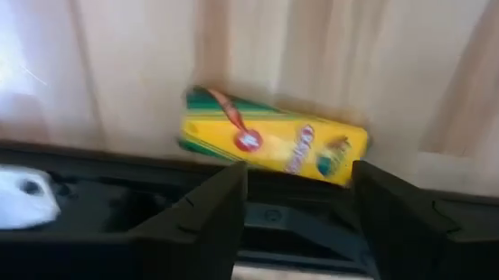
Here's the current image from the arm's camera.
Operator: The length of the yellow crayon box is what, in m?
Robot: 0.096 m
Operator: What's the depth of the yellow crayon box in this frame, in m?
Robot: 0.160 m
